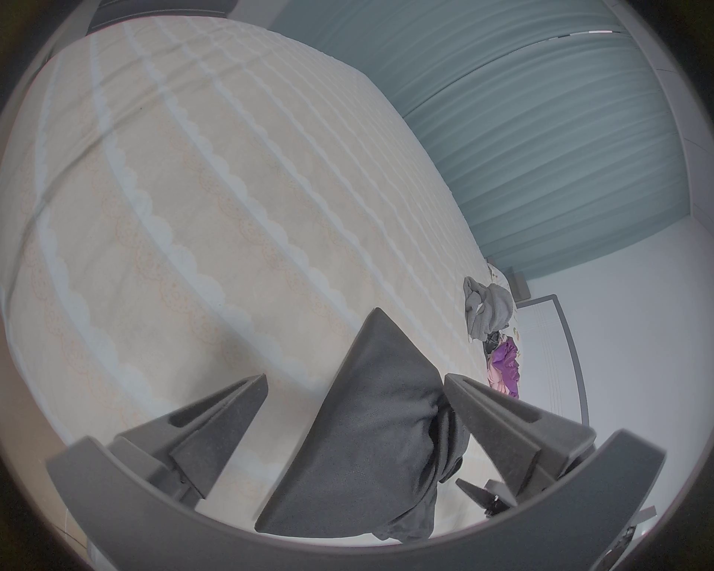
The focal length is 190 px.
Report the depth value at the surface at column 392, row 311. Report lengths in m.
The depth is 0.251 metres.
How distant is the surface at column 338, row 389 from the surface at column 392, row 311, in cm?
13.2 centimetres
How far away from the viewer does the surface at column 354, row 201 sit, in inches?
I'd estimate 10.2 inches.
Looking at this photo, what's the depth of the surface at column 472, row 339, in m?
The depth is 0.463 metres.
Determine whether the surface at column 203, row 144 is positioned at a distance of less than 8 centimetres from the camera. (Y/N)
N
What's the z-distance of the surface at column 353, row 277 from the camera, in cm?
Its depth is about 21.7 centimetres.
